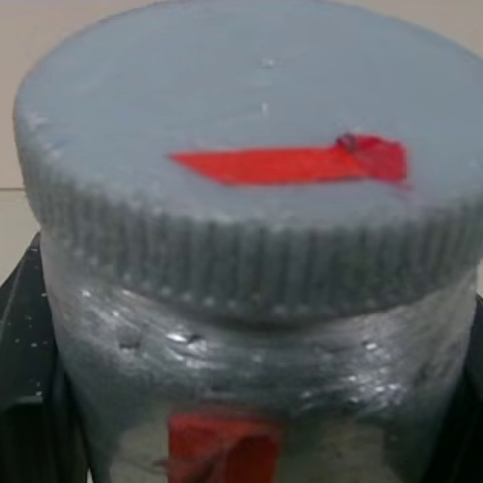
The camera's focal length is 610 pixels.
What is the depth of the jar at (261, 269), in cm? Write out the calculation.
Actual span: about 4.1 cm
Edge pixels: (46, 279), (478, 259)
Span in pixels = sqrt((478 - 46)^2 + (279 - 259)^2) = 432 px
Distance = focal length * actual span / span in pixels = 610 * 4.1 / 432 = 5.8 cm
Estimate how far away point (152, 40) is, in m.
0.066
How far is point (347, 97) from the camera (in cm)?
5.9
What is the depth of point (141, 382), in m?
0.057
